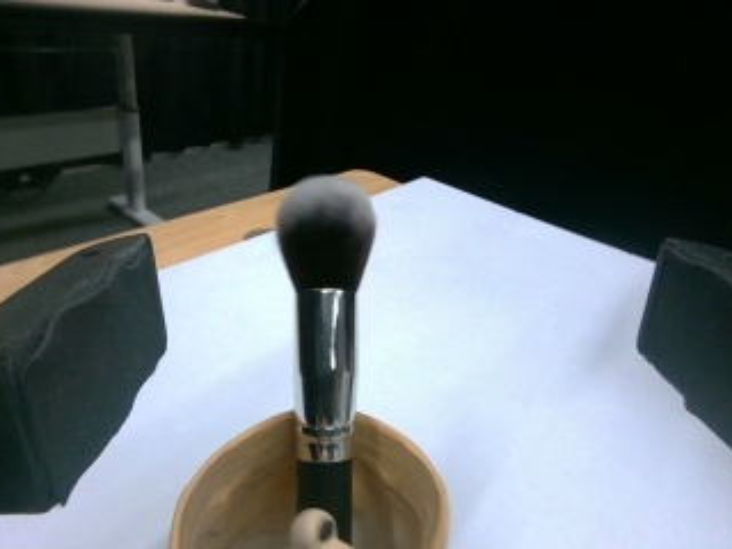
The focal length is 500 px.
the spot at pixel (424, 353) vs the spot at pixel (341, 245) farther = the spot at pixel (424, 353)
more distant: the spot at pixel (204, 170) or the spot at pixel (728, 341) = the spot at pixel (204, 170)
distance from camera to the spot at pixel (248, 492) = 6.1 in
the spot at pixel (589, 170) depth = 33.0 in
